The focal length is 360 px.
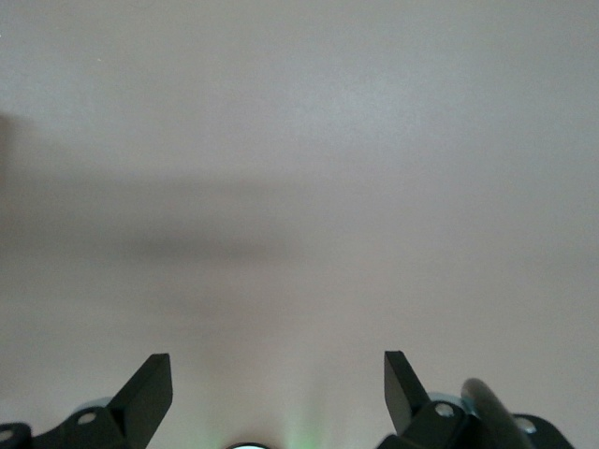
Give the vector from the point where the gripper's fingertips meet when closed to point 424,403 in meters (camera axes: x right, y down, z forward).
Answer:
(0.050, -0.004, -0.050)

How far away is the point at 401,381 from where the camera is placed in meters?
0.12

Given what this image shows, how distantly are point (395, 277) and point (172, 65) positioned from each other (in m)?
0.48

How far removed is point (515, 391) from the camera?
66.3cm

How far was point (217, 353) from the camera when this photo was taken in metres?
0.64

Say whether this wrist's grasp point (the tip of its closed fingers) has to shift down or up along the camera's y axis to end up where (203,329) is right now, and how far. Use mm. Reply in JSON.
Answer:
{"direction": "down", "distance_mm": 120}

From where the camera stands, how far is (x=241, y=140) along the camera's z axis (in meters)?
0.55

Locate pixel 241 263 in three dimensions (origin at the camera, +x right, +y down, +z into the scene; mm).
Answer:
(-99, 61, 597)

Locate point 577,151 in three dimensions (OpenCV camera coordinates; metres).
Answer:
(0.431, -0.117, 0.562)

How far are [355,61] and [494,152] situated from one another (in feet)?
0.84

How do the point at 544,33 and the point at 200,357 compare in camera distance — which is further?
the point at 200,357

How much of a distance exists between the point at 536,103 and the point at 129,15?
611 mm

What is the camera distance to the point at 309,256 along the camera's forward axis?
0.60 m

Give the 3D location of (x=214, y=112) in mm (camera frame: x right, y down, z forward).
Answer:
(-130, -170, 540)

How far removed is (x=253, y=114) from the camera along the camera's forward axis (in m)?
0.54

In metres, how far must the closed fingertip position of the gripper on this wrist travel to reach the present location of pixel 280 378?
0.53

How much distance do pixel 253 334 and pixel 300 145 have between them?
330 mm

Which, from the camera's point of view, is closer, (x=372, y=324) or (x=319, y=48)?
(x=319, y=48)

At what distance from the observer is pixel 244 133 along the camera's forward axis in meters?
0.55

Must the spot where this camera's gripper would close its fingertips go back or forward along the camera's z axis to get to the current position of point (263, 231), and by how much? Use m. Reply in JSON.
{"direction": "forward", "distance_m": 0.421}

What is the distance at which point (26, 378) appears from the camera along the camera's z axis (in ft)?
2.10

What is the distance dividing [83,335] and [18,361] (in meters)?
0.13

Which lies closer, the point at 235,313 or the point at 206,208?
the point at 206,208

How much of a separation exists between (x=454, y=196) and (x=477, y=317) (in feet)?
0.72

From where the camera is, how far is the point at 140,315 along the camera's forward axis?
616 mm
